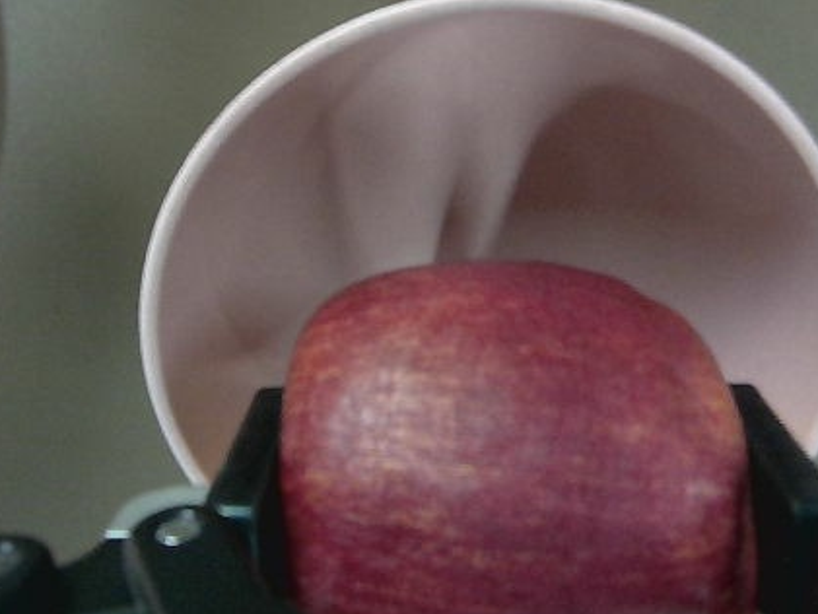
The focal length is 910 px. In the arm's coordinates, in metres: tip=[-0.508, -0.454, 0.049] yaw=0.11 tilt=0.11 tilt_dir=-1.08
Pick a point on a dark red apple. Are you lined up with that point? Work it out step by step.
Dark red apple: pixel (508, 469)
Spot straight below the gripper: (502, 432)
Offset right in the picture ≈ -0.003 m
Offset up in the picture ≈ 0.017 m (as if seen from straight overhead; perspective puts the point's pixel below the landing spot)
Picture right, in the arm's axes = (cos(yaw), sin(yaw)) = (cos(0.11), sin(0.11)) = (0.994, 0.110)
Picture up, in the arm's axes = (-sin(yaw), cos(yaw)) = (-0.110, 0.994)
Move = offset right × picture right + offset up × picture up = -0.003 × (0.994, 0.110) + 0.017 × (-0.110, 0.994) = (-0.005, 0.017) m
Target = tip + move = (-0.508, -0.454) + (-0.005, 0.017) = (-0.513, -0.437) m
Length of the move = √((-0.005)² + 0.017²) = 0.018 m
Lined up (within 0.02 m)? 0.018 < 0.02, so yes
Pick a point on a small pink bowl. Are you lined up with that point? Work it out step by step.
Small pink bowl: pixel (383, 138)
Spot straight below the gripper: (502, 432)
Offset right in the picture ≈ -0.022 m
Offset up in the picture ≈ 0.042 m
Picture right, in the arm's axes = (cos(yaw), sin(yaw)) = (cos(0.11), sin(0.11)) = (0.994, 0.110)
Picture up, in the arm's axes = (-sin(yaw), cos(yaw)) = (-0.110, 0.994)
Move = offset right × picture right + offset up × picture up = -0.022 × (0.994, 0.110) + 0.042 × (-0.110, 0.994) = (-0.026, 0.039) m
Target = tip + move = (-0.508, -0.454) + (-0.026, 0.039) = (-0.534, -0.415) m
Length of the move = √((-0.026)² + 0.039²) = 0.047 m
Lined up (within 0.02 m)? 0.047 ≥ 0.02, so no
